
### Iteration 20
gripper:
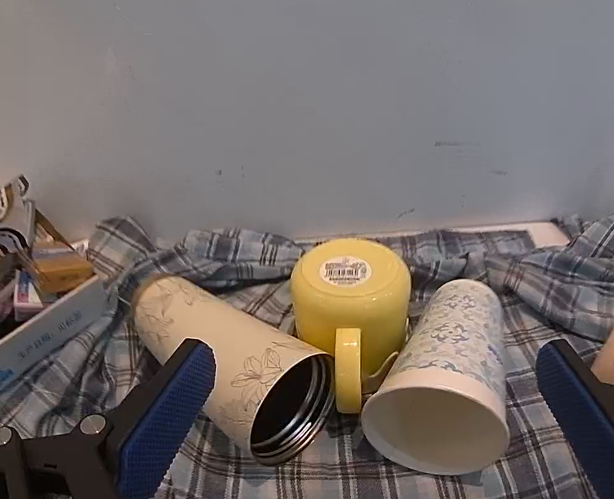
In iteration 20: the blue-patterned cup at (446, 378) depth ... 18 cm

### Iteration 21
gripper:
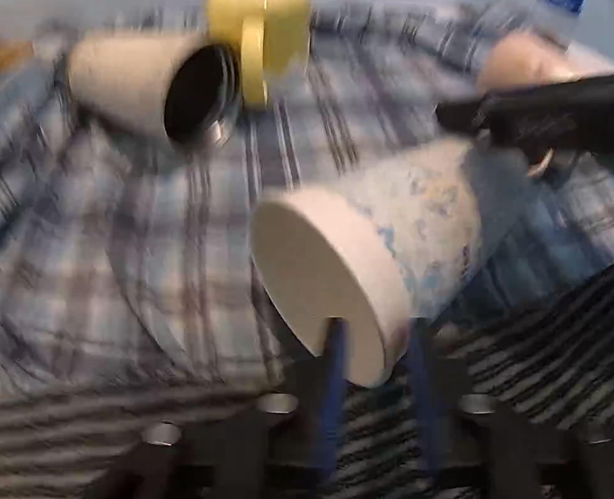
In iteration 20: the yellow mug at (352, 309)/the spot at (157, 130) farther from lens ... the spot at (157, 130)
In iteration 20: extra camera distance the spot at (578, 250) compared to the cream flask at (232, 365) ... 15 cm
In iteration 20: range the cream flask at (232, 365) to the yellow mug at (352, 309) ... 8 cm
